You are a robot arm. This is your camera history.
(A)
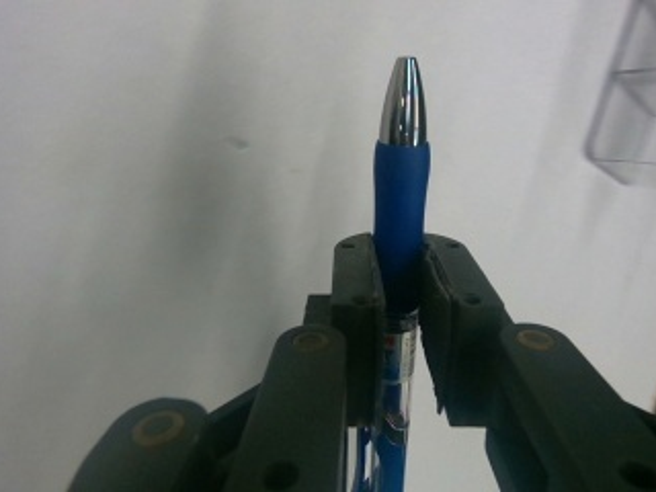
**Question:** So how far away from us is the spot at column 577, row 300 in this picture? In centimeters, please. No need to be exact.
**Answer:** Roughly 24 cm.

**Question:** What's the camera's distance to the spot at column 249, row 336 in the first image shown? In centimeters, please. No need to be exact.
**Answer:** Roughly 14 cm.

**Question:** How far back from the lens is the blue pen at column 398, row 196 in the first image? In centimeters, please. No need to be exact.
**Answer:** Roughly 9 cm.

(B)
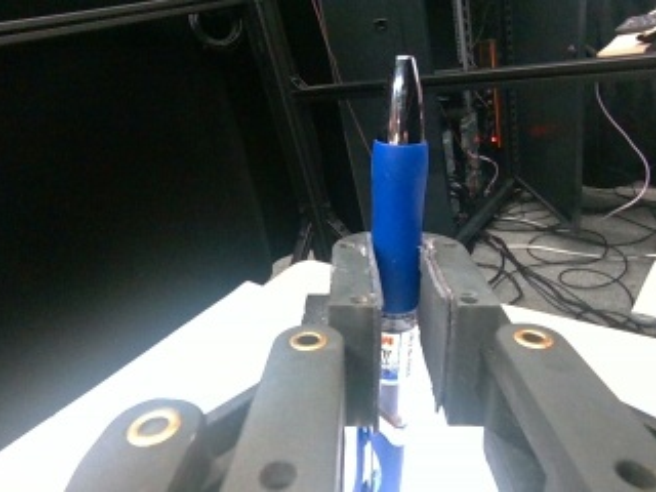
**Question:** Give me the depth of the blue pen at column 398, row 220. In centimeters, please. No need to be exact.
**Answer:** Roughly 9 cm.

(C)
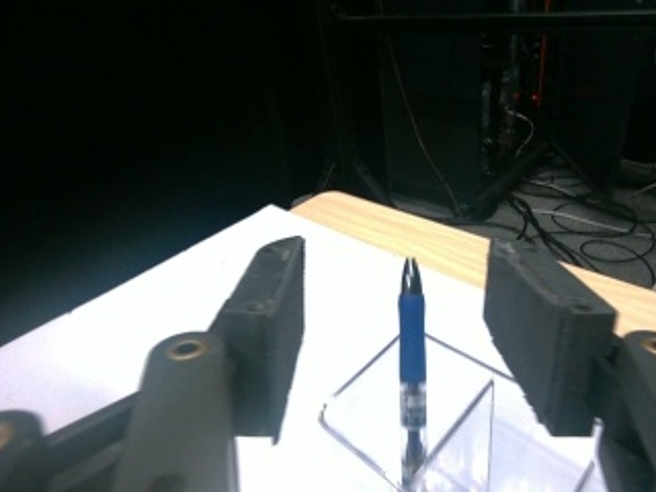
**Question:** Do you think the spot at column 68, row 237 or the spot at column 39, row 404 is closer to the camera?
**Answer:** The spot at column 39, row 404.

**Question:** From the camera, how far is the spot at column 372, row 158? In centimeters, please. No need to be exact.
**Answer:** Roughly 155 cm.

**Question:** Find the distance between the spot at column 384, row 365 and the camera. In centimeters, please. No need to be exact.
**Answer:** Roughly 19 cm.

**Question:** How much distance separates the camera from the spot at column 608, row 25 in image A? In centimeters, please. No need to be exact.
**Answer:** Roughly 21 cm.

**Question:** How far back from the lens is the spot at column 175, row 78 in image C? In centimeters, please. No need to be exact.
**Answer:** Roughly 115 cm.

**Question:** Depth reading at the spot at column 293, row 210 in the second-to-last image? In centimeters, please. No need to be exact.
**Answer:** Roughly 161 cm.

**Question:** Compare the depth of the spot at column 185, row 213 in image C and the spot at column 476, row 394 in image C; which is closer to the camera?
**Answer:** The spot at column 476, row 394 in image C.

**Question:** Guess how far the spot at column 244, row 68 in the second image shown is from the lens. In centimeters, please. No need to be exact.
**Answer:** Roughly 140 cm.

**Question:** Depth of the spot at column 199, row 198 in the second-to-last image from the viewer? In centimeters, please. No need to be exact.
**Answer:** Roughly 134 cm.

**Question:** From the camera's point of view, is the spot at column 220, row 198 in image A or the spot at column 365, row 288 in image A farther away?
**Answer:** The spot at column 220, row 198 in image A.

